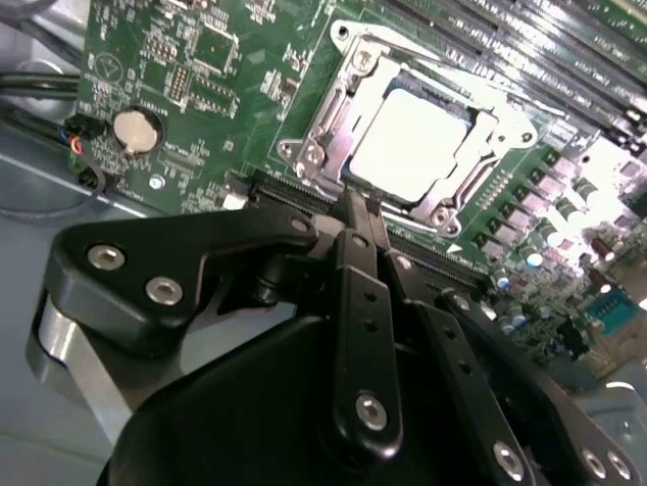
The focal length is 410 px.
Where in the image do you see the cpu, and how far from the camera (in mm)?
[410,146], 179 mm

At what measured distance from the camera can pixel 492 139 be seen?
0.580 ft

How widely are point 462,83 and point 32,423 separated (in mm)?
194

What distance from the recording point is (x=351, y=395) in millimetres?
64

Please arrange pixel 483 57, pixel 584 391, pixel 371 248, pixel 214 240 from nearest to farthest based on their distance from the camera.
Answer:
pixel 214 240 → pixel 371 248 → pixel 483 57 → pixel 584 391

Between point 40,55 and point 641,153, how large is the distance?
0.272 m

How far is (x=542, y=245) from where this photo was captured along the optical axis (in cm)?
21.1

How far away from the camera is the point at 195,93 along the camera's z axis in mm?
179

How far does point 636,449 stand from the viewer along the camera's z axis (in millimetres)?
182

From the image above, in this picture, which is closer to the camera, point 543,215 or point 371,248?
point 371,248

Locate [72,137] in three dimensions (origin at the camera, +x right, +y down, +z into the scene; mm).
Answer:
(-109, -46, 173)

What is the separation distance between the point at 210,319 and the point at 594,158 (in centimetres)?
18.6

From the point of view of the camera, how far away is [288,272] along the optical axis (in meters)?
0.111

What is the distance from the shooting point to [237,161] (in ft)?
0.644

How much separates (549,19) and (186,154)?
16.5 cm

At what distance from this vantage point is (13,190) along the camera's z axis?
0.596 ft

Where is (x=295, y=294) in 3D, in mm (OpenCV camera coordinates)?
(-8, 14, 112)

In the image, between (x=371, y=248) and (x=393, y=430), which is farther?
(x=371, y=248)
